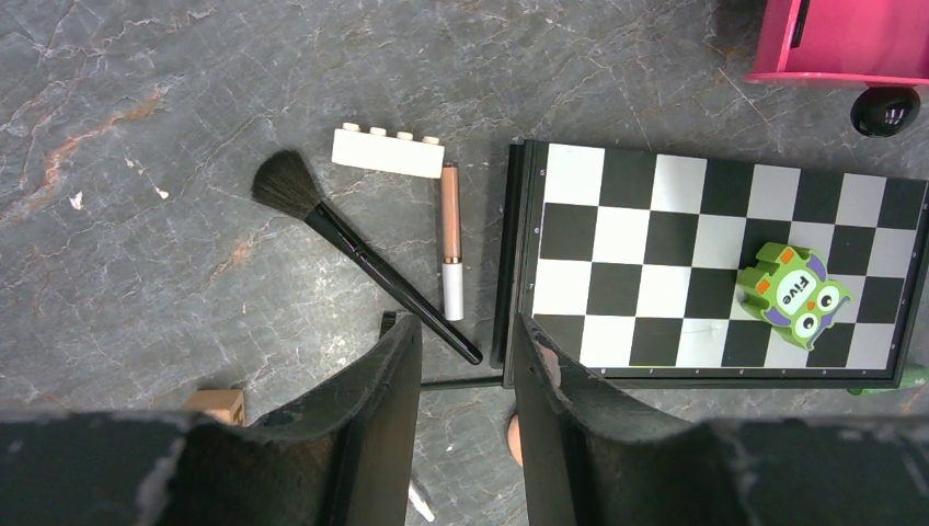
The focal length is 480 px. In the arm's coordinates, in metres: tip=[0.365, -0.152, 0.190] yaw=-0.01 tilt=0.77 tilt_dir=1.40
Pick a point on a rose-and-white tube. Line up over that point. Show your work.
Rose-and-white tube: at (449, 252)
Going straight down, the gripper lands at: (428, 258)
Error right in the picture ~ 0.013 m
Error up in the picture ~ 0.005 m
Picture right, in the arm's axes = (cos(yaw), sin(yaw)) = (cos(-0.01), sin(-0.01)) = (1.000, -0.010)
Picture up, in the arm's axes = (-sin(yaw), cos(yaw)) = (0.010, 1.000)
Move = error right * picture right + error up * picture up = 0.013 * (1.000, -0.010) + 0.005 * (0.010, 1.000) = (0.013, 0.005) m
Goal = tip + move = (0.365, -0.152) + (0.013, 0.005) = (0.378, -0.147) m
Distance to move = sqrt(0.013**2 + 0.005**2) = 0.014 m
Lined up before moving (within 0.02 m)? 0.014 < 0.02, so yes
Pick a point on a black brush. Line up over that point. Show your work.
Black brush: at (363, 252)
Going straight down, the gripper lands at: (428, 258)
Error right in the picture ~ -0.043 m
Error up in the picture ~ 0.007 m
Picture right, in the arm's axes = (cos(yaw), sin(yaw)) = (cos(-0.01), sin(-0.01)) = (1.000, -0.010)
Picture up, in the arm's axes = (-sin(yaw), cos(yaw)) = (0.010, 1.000)
Move = error right * picture right + error up * picture up = -0.043 * (1.000, -0.010) + 0.007 * (0.010, 1.000) = (-0.043, 0.007) m
Goal = tip + move = (0.365, -0.152) + (-0.043, 0.007) = (0.322, -0.145) m
Distance to move = sqrt((-0.043)**2 + 0.007**2) = 0.044 m
Lined up before moving (within 0.02 m)? 0.044 >= 0.02, so no
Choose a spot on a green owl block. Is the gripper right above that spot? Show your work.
Green owl block: at (791, 294)
Going straight down, the gripper lands at: (428, 258)
Error right in the picture ~ 0.234 m
Error up in the picture ~ -0.024 m
Picture right, in the arm's axes = (cos(yaw), sin(yaw)) = (cos(-0.01), sin(-0.01)) = (1.000, -0.010)
Picture up, in the arm's axes = (-sin(yaw), cos(yaw)) = (0.010, 1.000)
Move = error right * picture right + error up * picture up = 0.234 * (1.000, -0.010) + (-0.024) * (0.010, 1.000) = (0.234, -0.026) m
Goal = tip + move = (0.365, -0.152) + (0.234, -0.026) = (0.599, -0.178) m
Distance to move = sqrt(0.234**2 + (-0.026)**2) = 0.235 m
Lined up (within 0.02 m)? 0.235 >= 0.02, so no
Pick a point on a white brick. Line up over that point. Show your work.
White brick: at (387, 149)
Going straight down, the gripper lands at: (428, 258)
Error right in the picture ~ -0.025 m
Error up in the picture ~ 0.070 m
Picture right, in the arm's axes = (cos(yaw), sin(yaw)) = (cos(-0.01), sin(-0.01)) = (1.000, -0.010)
Picture up, in the arm's axes = (-sin(yaw), cos(yaw)) = (0.010, 1.000)
Move = error right * picture right + error up * picture up = -0.025 * (1.000, -0.010) + 0.070 * (0.010, 1.000) = (-0.024, 0.070) m
Goal = tip + move = (0.365, -0.152) + (-0.024, 0.070) = (0.341, -0.082) m
Distance to move = sqrt((-0.024)**2 + 0.070**2) = 0.074 m
Lined up before moving (within 0.02 m)? 0.074 >= 0.02, so no
